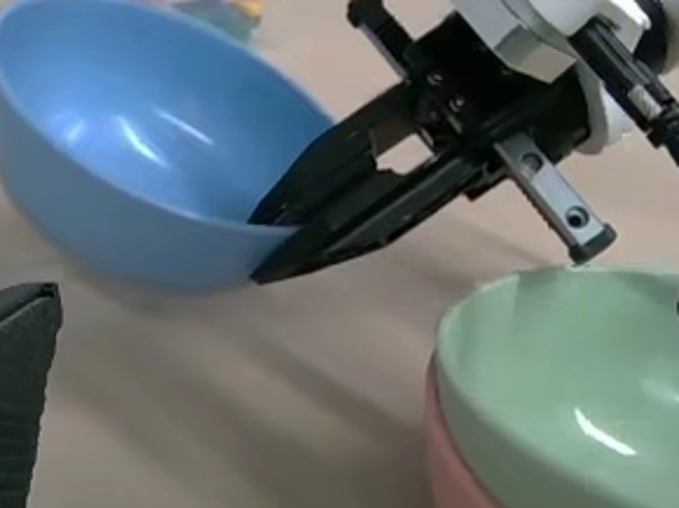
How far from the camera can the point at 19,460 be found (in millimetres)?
89

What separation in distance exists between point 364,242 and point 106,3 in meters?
0.14

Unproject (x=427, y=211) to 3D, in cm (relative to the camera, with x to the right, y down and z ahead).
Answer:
(2.7, -1.3, 28.8)

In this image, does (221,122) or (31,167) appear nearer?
(31,167)

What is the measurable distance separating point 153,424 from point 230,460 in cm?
2.8

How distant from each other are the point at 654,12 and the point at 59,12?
0.647 ft

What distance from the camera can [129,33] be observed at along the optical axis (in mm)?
347

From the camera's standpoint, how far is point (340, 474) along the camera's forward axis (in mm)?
275

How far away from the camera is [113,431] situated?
11.07 inches

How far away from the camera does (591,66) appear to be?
0.24 m

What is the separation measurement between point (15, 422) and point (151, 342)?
0.785 ft

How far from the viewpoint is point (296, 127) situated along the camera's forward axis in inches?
14.01

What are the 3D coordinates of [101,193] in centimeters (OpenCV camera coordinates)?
(-6.5, -1.7, 25.2)

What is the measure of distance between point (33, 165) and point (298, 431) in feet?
0.37

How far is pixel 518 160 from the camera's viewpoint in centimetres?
26.9

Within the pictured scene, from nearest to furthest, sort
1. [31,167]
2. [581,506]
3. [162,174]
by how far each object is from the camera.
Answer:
[581,506] < [31,167] < [162,174]

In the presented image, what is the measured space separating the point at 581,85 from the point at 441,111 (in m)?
0.04

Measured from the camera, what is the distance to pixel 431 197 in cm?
27.5

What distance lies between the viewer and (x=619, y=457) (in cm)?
28.5

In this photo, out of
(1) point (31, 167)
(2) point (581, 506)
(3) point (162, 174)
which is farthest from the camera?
(3) point (162, 174)

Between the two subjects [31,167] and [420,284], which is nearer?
[31,167]

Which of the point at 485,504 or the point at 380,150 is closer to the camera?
the point at 485,504

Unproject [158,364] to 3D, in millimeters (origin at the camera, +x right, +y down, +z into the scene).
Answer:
(-61, 37, 313)
